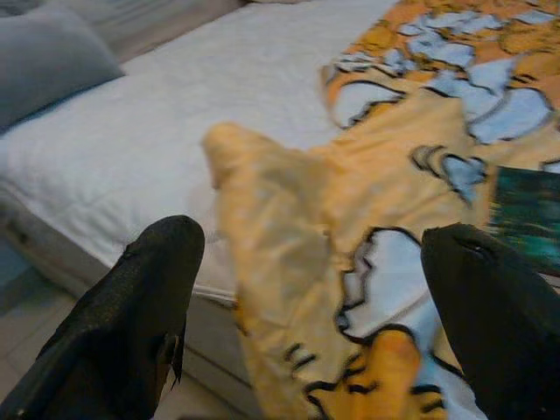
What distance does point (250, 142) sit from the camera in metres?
0.372

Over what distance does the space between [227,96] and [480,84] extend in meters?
0.478

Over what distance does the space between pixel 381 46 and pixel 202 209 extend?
56.7 centimetres

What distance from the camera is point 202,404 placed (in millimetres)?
880

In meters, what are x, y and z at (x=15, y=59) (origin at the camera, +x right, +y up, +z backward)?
(-0.641, 0.361, -0.842)

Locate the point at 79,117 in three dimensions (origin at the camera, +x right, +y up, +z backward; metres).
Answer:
(-0.484, 0.219, -0.833)

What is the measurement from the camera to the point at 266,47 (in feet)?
3.180

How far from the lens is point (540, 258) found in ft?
1.013

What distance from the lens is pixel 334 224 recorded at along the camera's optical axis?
0.373 meters

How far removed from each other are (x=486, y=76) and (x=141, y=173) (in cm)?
58.7

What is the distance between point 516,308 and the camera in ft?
0.214

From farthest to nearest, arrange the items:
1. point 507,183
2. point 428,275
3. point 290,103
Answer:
point 290,103 → point 507,183 → point 428,275

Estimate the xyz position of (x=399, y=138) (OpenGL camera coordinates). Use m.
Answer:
(0.138, 0.085, -0.424)

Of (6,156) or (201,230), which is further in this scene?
(6,156)

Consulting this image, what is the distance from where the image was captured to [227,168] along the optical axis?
36.4 centimetres

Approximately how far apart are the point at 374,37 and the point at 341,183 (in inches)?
23.45

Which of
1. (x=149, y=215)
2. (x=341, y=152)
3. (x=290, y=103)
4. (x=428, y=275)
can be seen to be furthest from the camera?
(x=290, y=103)

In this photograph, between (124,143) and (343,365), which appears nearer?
(343,365)

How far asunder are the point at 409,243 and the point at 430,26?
708 mm

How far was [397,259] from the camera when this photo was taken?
0.324 m

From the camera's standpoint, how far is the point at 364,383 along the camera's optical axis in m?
0.283

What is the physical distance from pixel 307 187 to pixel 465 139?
0.676 feet

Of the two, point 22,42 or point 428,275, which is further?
point 22,42
